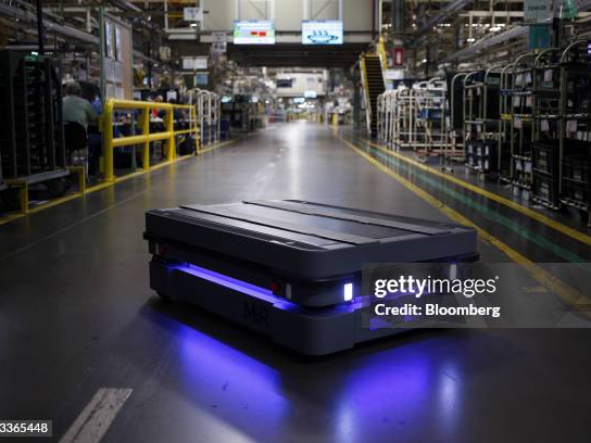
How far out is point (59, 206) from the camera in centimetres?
920

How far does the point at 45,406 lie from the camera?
9.64ft

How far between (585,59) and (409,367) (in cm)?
717

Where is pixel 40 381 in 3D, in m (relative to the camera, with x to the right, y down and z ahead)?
(-1.18, 0.74, 3.22)

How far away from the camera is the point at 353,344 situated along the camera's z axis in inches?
141

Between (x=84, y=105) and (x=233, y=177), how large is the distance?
10.3 feet

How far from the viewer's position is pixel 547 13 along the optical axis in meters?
11.4

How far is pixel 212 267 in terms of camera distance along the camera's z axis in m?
4.08

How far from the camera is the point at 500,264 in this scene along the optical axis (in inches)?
218

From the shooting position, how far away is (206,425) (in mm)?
2748

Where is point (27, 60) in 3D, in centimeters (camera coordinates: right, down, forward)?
(-357, -215, 930)

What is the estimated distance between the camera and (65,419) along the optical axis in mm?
2815

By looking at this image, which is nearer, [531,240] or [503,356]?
[503,356]

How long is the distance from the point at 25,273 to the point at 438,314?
3.30m

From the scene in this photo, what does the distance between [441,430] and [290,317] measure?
0.99 m

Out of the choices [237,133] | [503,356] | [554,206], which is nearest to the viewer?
[503,356]

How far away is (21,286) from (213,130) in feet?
76.6

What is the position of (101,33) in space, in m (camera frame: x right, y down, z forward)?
(-3.67, -3.57, 13.19)

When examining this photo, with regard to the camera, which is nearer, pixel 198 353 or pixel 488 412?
pixel 488 412

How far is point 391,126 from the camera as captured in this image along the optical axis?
24.5m

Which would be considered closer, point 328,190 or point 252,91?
point 328,190

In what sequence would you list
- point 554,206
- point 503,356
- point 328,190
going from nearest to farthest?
point 503,356 < point 554,206 < point 328,190

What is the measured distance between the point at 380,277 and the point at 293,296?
0.47 meters
